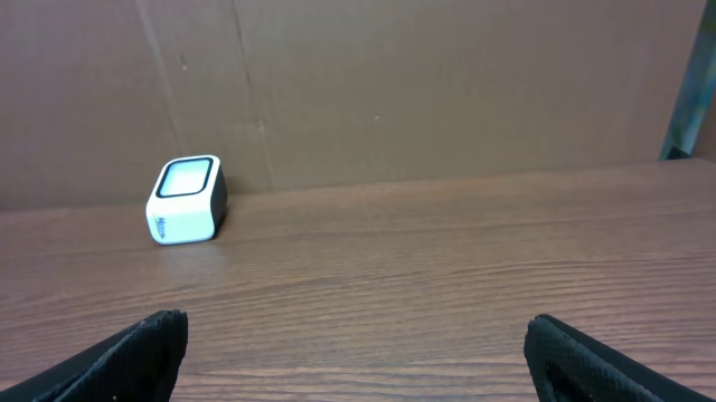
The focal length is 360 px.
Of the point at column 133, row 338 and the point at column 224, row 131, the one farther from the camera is the point at column 224, row 131.
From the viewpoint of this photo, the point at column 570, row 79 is 565 millimeters away.
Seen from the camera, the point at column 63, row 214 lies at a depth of 651 millimeters.
